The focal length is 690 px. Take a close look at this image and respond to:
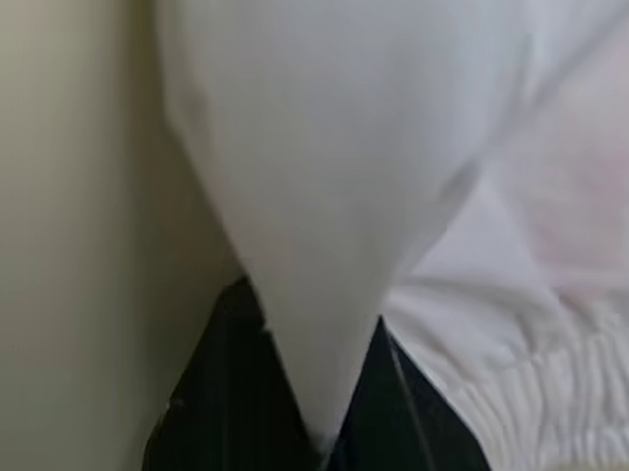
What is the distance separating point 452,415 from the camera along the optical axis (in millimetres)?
68

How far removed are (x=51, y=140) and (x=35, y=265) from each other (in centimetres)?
1.5

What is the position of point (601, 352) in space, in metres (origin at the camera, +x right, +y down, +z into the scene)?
(0.042, 0.017, 0.107)

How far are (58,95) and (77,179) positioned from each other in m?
0.01

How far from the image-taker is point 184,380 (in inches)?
2.56

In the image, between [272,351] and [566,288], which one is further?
[566,288]

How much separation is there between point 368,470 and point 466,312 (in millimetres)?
44

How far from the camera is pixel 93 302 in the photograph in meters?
0.08

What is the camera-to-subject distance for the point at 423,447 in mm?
64

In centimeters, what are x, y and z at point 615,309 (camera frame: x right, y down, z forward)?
(4.3, 1.0, 10.5)

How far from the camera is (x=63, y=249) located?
0.271ft

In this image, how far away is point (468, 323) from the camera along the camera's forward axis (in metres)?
0.10

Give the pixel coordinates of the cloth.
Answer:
(363, 72)

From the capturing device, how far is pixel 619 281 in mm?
105

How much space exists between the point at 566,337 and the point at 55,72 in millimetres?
80

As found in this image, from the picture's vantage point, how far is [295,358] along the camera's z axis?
0.230ft
